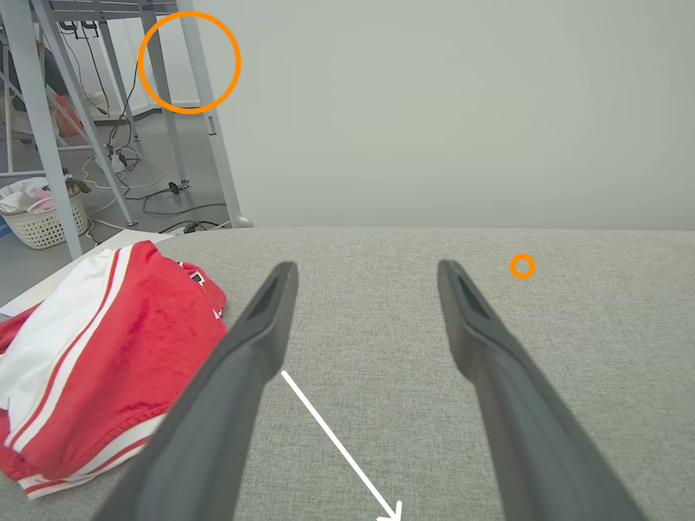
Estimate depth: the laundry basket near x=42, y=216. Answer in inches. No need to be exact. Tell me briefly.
44 inches or so.
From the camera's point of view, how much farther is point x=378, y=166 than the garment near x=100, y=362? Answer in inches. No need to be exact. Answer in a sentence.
It's 17 inches deeper.
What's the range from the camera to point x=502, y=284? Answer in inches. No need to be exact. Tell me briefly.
Estimated at 14 inches.
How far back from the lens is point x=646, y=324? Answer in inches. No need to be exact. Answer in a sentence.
I'd say 11 inches.
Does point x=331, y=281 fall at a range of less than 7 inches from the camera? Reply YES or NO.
NO.
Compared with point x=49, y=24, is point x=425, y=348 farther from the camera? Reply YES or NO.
NO.
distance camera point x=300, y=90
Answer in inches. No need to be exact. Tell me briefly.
23 inches.
